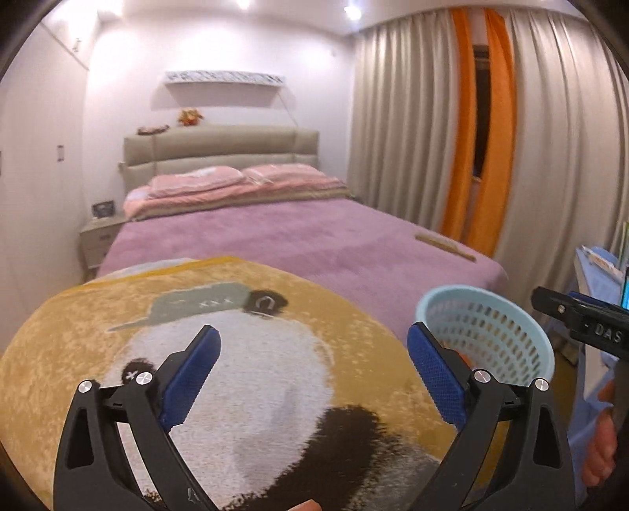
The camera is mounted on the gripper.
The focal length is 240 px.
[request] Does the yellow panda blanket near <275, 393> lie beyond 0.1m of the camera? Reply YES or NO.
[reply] YES.
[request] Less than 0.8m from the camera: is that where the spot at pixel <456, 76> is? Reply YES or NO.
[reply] NO.
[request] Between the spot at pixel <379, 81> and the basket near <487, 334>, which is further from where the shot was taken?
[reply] The spot at pixel <379, 81>.
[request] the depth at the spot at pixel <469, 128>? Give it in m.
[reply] 1.37m.
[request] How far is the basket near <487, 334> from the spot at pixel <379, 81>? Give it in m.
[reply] 2.56m.
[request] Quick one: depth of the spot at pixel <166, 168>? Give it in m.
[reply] 1.63m.
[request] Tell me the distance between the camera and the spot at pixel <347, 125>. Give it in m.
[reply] 2.57m.
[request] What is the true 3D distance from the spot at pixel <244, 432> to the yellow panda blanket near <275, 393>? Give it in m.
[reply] 0.05m.
